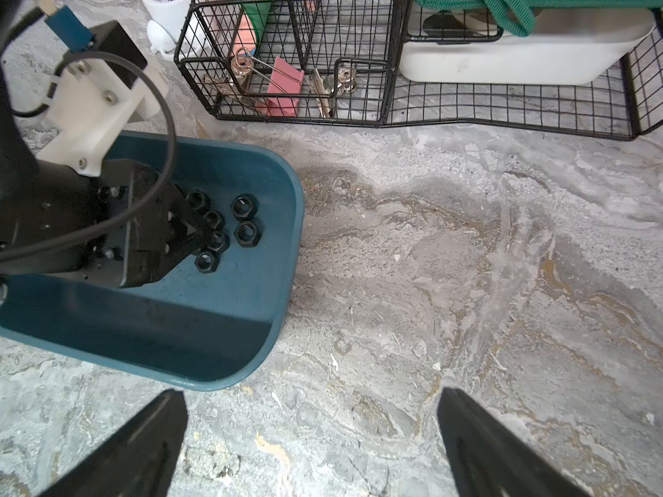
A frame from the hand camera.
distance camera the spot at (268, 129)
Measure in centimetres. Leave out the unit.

29.5

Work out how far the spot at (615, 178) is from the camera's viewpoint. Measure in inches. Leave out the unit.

10.2

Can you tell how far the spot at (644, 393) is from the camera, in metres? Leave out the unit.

0.219

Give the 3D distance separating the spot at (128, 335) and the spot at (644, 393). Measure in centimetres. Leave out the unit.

40.9

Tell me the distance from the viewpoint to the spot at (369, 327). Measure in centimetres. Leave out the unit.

23.9

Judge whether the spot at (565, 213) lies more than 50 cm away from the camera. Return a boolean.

False

